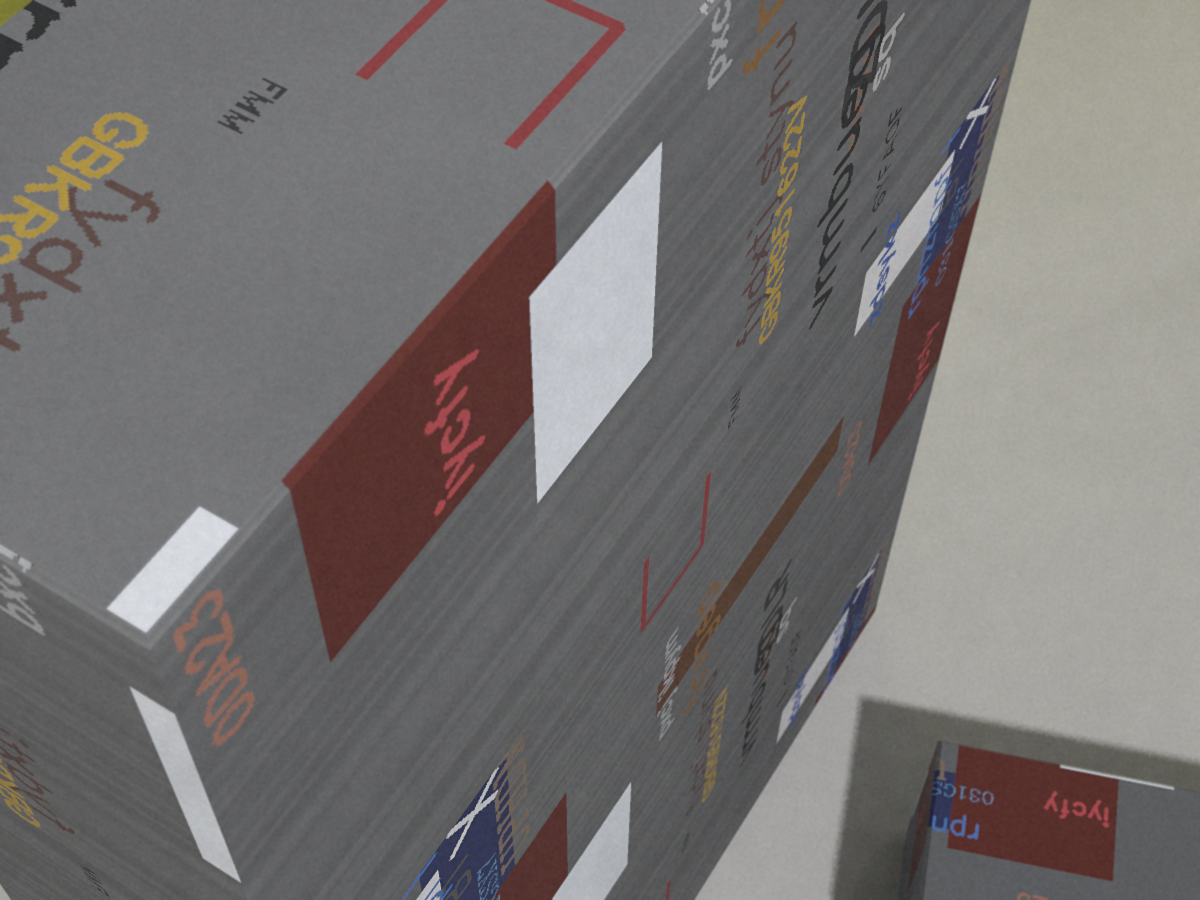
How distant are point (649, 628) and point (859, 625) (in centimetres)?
19.3

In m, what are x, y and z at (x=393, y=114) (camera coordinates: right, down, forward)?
(-0.019, -0.031, 0.170)

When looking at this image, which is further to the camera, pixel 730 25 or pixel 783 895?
pixel 783 895

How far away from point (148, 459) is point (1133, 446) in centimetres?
39.3

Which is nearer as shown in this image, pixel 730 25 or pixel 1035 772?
pixel 730 25

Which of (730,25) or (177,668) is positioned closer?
(177,668)

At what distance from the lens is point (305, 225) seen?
0.162m

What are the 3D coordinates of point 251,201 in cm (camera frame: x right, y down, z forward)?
(-3.1, -2.2, 16.3)

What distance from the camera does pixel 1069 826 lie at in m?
0.380

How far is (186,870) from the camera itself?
18.4 centimetres

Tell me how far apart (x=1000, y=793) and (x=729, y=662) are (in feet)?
0.283

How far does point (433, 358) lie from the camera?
15.9 cm

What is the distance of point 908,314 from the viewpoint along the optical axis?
0.331 meters

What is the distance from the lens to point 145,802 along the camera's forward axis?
17.3 centimetres

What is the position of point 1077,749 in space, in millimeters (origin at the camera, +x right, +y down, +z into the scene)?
(116, 73, 444)

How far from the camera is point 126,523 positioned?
0.471ft

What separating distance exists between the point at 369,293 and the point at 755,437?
124 mm

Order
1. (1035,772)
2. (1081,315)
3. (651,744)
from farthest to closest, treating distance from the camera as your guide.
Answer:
(1081,315) → (1035,772) → (651,744)

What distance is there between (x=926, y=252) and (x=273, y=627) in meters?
0.192

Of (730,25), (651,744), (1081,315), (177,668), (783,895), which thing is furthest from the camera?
(1081,315)

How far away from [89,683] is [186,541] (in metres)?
0.020

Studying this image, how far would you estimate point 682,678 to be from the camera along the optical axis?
304 mm

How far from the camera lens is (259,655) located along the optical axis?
0.155 m
